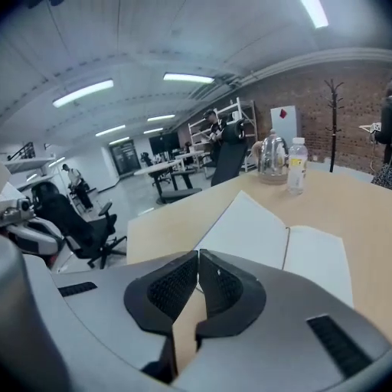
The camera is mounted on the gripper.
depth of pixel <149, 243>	30.0 centimetres
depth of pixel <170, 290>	6.2 centimetres
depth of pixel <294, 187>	33.5 centimetres
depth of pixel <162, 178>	387.3 centimetres
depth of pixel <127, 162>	525.1 centimetres
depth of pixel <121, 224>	192.0 centimetres
